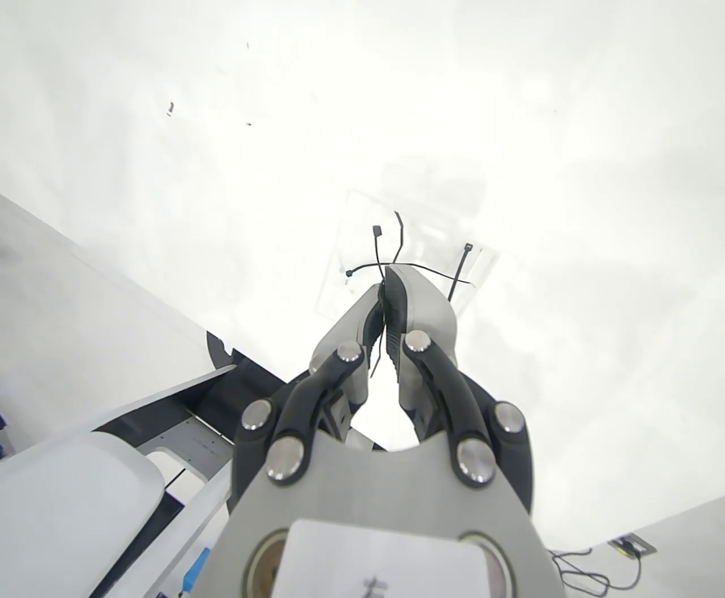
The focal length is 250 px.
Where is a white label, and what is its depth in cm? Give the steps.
Pixel: (325, 559)
Endpoints: (282, 558), (485, 558)
Apparent size = 485 − 282 = 203 px
Real size ≈ 3.5 cm
Distance = focal length × real size / apparent size = 250 × 3.5 / 203 = 4.3 cm
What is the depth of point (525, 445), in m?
0.06
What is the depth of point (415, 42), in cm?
14.4
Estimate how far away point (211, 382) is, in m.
0.63
